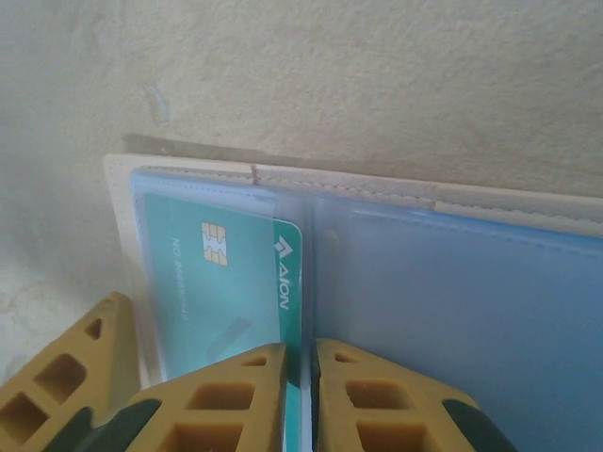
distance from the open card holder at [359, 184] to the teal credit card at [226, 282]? Around 4.7 cm.
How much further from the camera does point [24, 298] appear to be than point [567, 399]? About 16.3 cm.
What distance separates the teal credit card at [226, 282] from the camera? 10.2 cm.
